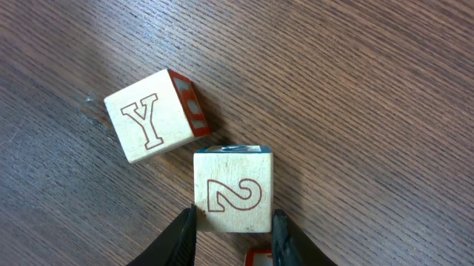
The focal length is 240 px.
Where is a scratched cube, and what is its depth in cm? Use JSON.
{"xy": [155, 113], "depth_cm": 9.4}
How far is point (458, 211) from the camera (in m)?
0.108
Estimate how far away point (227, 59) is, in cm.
11.9
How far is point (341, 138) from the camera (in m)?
0.113
